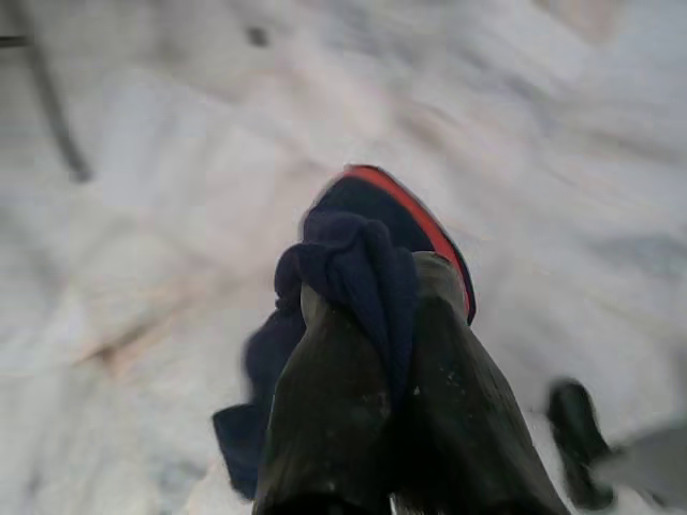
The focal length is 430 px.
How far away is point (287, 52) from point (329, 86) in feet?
0.376

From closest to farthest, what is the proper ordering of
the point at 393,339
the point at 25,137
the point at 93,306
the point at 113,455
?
1. the point at 393,339
2. the point at 113,455
3. the point at 93,306
4. the point at 25,137

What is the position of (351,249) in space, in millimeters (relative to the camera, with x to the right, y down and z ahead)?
(1, -2, 71)

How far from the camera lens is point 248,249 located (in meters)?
0.745

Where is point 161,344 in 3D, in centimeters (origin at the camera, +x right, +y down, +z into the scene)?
(-29.3, 13.4, 68.6)

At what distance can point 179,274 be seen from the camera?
0.731m

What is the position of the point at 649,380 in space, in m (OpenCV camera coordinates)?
(0.471, 0.184, 0.665)

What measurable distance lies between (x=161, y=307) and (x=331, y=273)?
27.99 inches

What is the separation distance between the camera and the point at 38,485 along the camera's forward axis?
62.4cm

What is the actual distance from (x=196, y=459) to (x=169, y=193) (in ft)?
1.489

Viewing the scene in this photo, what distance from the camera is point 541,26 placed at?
870mm

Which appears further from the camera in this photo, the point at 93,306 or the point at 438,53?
the point at 438,53

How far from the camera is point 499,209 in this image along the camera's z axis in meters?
0.766

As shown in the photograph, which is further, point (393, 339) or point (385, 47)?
point (385, 47)

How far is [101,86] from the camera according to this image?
32.64 inches

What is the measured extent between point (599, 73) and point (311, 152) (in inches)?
23.40

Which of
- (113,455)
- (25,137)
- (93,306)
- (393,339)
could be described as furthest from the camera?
(25,137)

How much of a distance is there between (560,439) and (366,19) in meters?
0.827

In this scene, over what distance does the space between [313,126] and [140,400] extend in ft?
1.821

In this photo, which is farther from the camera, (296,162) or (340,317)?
(296,162)

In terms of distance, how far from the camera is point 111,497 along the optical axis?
0.619 m

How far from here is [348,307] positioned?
2.59 inches

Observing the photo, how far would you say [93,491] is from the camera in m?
0.622
